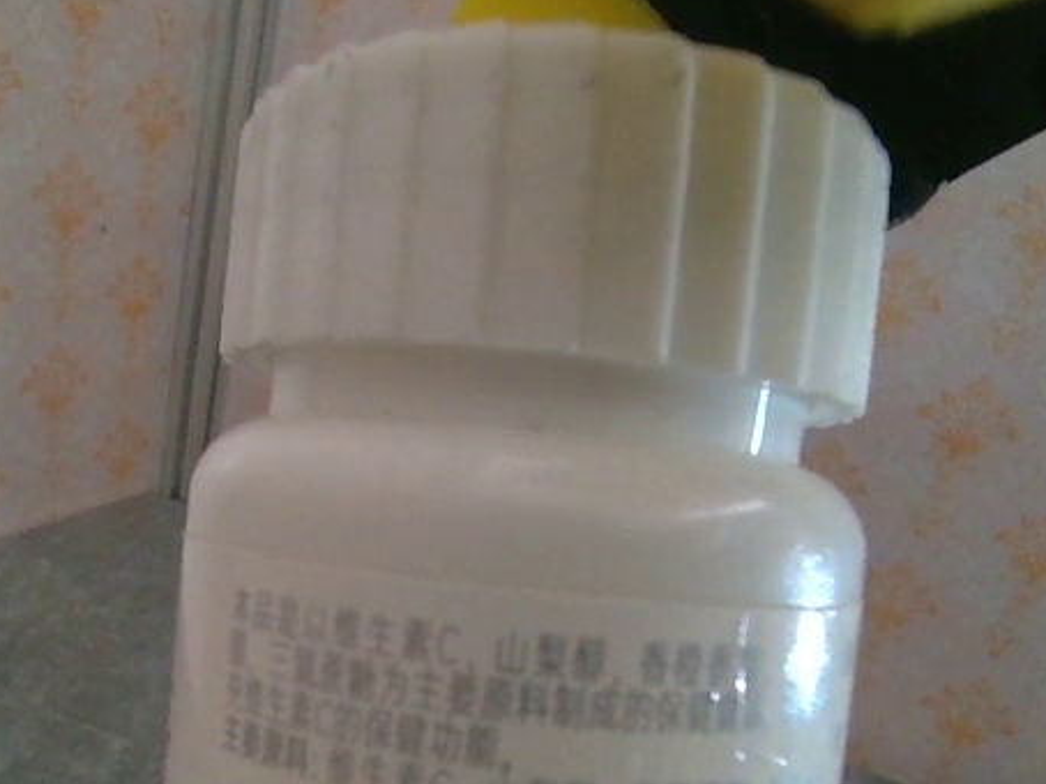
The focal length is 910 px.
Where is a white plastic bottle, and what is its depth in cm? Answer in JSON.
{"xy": [519, 612], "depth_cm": 4.9}
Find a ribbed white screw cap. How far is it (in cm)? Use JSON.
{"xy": [662, 201], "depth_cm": 4.9}
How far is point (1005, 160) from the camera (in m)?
0.52
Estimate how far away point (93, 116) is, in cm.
58.1
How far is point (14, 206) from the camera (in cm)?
54.9
